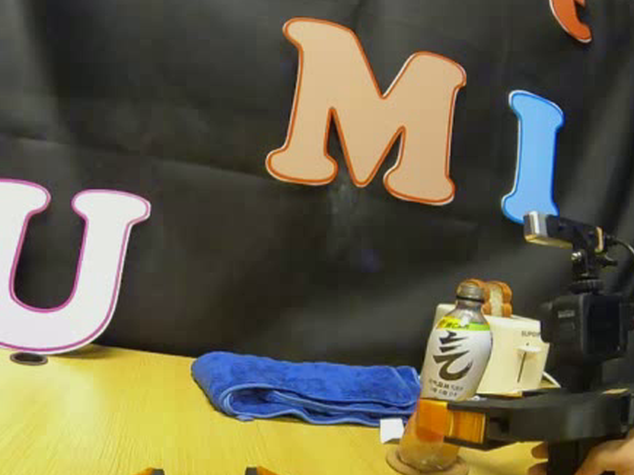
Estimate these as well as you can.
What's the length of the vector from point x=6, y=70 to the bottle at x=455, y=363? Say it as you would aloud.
twenty-nine inches
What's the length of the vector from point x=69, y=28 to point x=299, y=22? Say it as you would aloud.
fourteen inches
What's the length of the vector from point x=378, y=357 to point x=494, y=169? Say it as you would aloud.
sixteen inches
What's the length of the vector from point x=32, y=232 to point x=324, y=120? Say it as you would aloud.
eighteen inches
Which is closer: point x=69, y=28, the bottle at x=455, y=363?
the bottle at x=455, y=363
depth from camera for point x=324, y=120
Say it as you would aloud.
twenty-seven inches
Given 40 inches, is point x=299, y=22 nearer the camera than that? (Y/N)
Y
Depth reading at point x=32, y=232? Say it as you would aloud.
twenty-three inches
